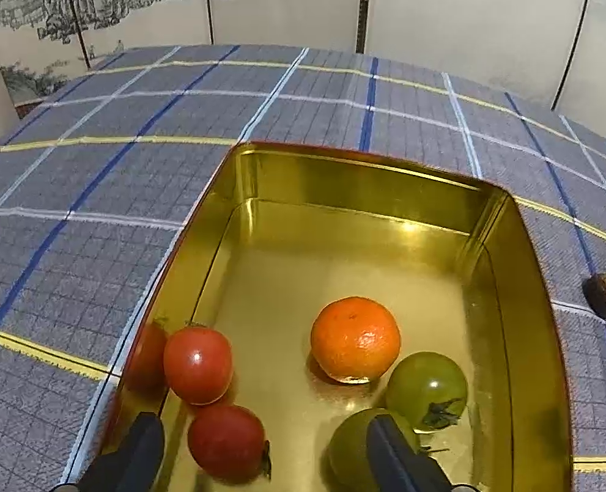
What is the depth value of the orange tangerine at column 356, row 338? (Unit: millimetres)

Its depth is about 153mm.

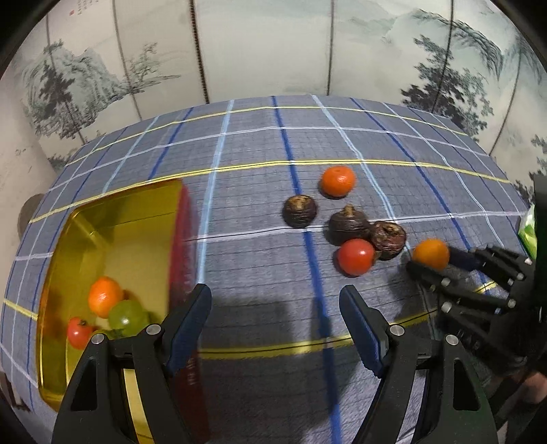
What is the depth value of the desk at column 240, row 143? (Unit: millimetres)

Its depth is about 306mm.

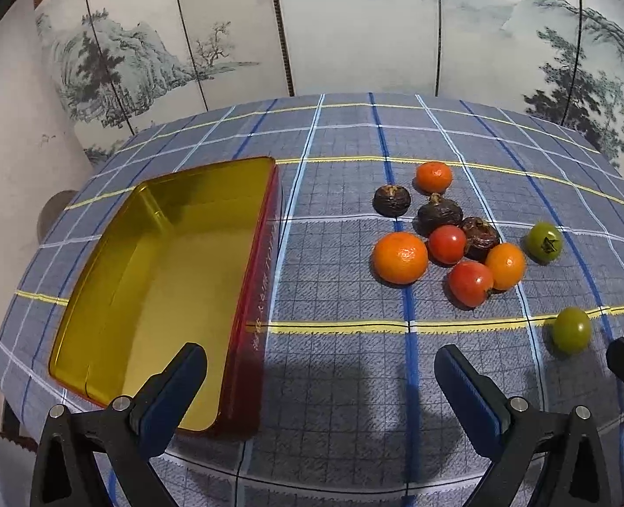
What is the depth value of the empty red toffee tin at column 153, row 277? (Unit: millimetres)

Its depth is about 230mm.

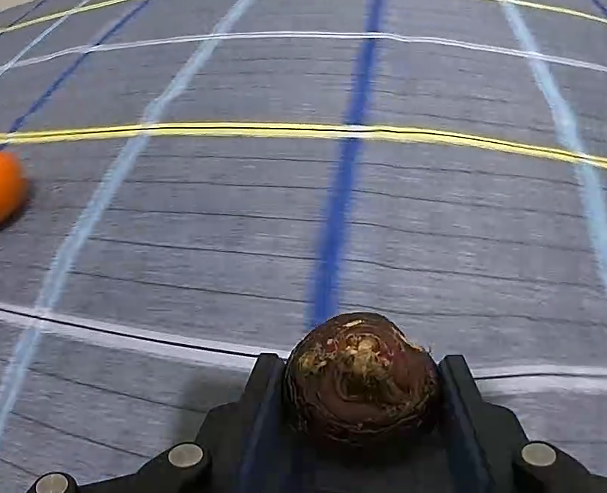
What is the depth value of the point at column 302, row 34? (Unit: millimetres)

Its depth is about 272mm.

